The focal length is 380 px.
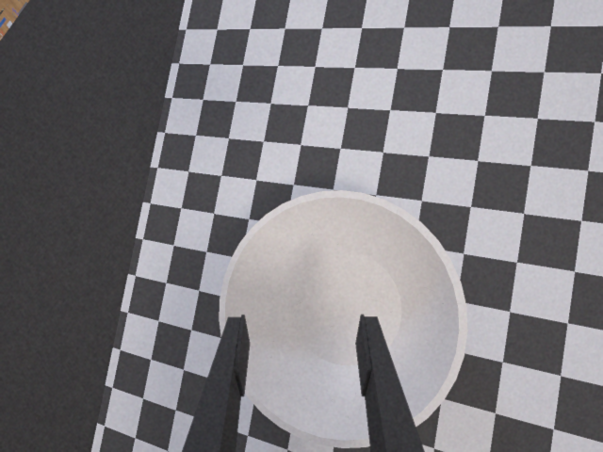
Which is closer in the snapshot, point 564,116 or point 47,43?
point 564,116

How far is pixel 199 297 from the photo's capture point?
8.45 inches

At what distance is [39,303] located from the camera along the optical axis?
24.9cm

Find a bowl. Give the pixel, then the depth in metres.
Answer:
(321, 301), 0.190 metres

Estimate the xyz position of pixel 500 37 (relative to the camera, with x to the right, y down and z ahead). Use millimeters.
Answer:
(96, -91, 183)

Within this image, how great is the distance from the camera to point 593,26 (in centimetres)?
17.2

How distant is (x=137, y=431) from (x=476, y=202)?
0.727ft

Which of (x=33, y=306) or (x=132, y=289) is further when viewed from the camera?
(x=33, y=306)

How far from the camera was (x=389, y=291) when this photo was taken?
181 millimetres

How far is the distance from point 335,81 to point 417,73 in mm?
43

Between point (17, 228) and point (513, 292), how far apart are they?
1.009 ft

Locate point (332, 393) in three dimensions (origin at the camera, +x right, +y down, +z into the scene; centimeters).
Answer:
(1.4, 7.7, 17.5)

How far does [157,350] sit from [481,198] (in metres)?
0.192

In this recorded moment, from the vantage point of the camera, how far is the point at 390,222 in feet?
0.542

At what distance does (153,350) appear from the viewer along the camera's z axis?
0.219m

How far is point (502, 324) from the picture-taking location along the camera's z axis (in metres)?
0.169

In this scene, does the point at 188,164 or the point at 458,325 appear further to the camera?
the point at 188,164

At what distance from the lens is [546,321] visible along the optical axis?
164 mm
